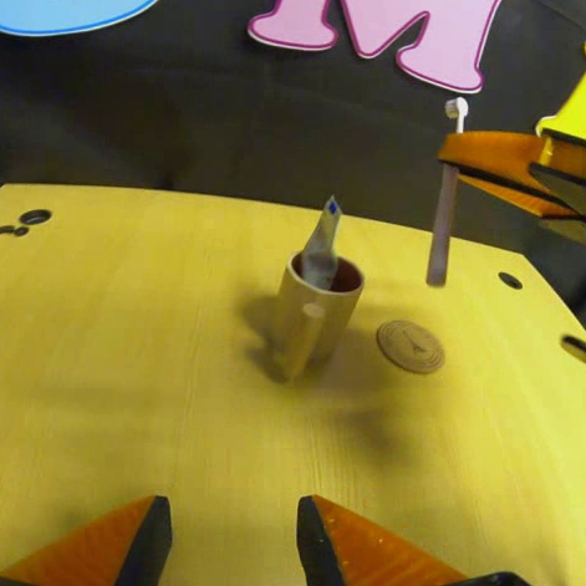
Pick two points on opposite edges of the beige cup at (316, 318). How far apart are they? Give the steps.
True span ≈ 7.1 cm
Edge pixels: (276, 301), (342, 330)
Span in the image = sqrt((342 - 276)^2 + (330 - 301)^2) = 72 px
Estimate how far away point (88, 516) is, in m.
0.249
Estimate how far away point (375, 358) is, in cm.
42.7
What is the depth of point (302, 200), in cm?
65.1
